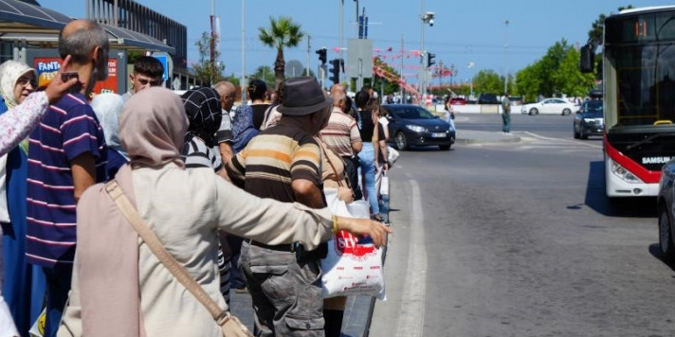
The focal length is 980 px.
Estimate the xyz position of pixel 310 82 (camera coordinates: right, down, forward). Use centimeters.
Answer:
(-13, -43, 491)

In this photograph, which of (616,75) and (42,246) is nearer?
(42,246)

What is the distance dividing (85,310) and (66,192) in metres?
1.27

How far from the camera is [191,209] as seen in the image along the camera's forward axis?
10.9ft

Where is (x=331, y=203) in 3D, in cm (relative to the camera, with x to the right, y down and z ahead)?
(-3, 18, 498)

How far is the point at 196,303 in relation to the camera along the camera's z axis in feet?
11.0

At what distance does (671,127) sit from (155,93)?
11529mm

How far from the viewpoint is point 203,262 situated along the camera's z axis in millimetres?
3405

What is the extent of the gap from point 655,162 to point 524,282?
5.20 meters

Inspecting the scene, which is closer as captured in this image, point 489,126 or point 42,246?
point 42,246

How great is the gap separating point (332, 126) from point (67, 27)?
579 cm

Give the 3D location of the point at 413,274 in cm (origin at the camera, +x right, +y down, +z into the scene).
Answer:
(77, 106, 990)

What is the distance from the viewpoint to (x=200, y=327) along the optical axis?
3331 mm

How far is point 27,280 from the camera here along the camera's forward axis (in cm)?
549

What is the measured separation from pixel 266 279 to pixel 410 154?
80.0ft

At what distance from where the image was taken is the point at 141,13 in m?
74.4

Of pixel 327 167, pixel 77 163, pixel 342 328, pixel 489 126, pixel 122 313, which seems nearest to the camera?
pixel 122 313

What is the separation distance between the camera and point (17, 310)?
5.45 metres

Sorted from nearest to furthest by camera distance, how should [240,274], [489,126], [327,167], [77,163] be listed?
[77,163], [327,167], [240,274], [489,126]

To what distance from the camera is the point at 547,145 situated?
3425cm

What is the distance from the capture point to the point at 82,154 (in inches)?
172

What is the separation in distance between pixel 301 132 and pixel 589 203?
12008 mm

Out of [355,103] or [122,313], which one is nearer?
[122,313]
